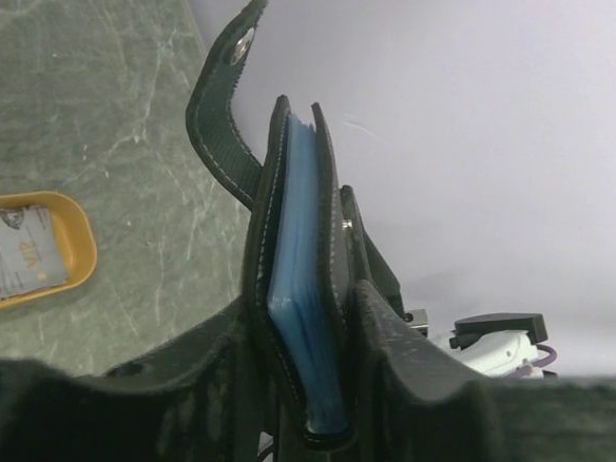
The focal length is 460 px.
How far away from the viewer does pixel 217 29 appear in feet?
2.68

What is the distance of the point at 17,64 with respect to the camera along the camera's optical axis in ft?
1.73

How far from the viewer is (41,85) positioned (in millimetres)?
544

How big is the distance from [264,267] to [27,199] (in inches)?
18.13

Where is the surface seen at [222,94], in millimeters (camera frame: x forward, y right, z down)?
(113, -21, -34)

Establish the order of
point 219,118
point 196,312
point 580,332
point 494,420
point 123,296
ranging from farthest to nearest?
point 580,332, point 196,312, point 123,296, point 219,118, point 494,420

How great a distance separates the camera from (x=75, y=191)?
0.55m

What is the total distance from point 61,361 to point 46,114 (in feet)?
0.92

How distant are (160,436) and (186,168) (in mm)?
673

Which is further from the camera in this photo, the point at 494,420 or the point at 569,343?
the point at 569,343

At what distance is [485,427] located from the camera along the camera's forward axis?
31 millimetres

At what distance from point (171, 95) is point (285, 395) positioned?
0.67m

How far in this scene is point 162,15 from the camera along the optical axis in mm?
732

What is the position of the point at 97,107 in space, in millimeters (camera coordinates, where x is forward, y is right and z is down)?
(598, -270, -160)

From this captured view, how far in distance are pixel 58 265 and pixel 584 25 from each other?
689 mm

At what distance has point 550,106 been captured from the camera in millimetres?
601

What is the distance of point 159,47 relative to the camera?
0.71m

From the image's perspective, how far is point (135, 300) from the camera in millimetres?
575

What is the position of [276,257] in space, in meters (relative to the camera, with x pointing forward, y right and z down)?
(0.115, -0.008, 0.007)

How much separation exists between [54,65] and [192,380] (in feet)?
2.02

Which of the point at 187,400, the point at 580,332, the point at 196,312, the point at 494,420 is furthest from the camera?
the point at 580,332

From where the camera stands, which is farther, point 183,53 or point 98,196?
point 183,53

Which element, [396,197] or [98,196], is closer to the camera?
[98,196]
